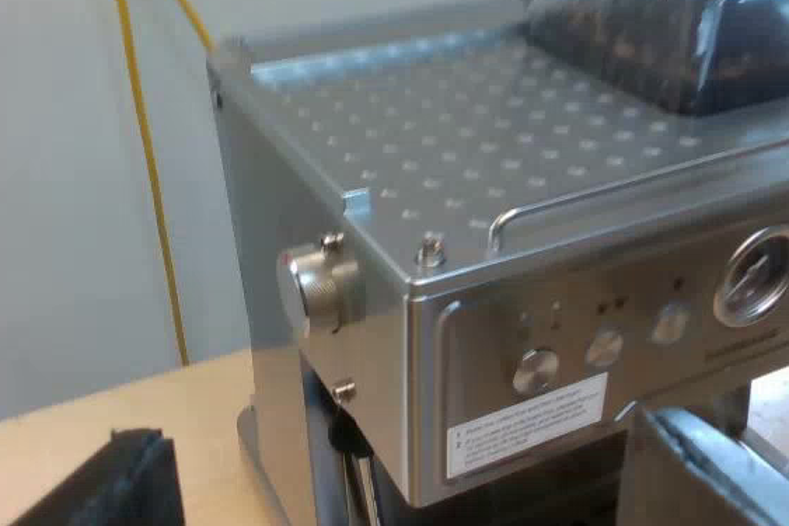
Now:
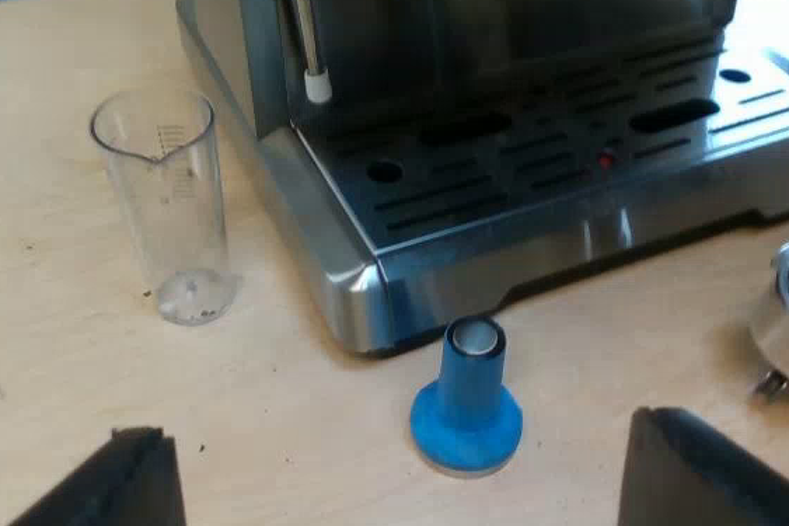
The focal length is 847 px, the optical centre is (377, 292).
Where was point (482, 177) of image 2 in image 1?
out of view
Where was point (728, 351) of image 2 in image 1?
out of view
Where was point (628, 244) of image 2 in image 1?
out of view
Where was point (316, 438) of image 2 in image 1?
out of view
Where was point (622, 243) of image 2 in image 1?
out of view
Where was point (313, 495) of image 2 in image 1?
out of view
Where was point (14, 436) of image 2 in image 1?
out of view
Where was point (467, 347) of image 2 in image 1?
out of view
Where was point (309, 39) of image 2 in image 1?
[376, 523]
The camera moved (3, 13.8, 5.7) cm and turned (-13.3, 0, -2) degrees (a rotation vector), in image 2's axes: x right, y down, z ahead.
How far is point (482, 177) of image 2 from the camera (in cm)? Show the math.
Same point in image 1: out of view, so can't triangulate
Depth by eye ≈ 43.3 cm
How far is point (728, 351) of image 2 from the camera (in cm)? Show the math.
Same point in image 1: out of view, so can't triangulate
Depth by eye ≈ 42.8 cm
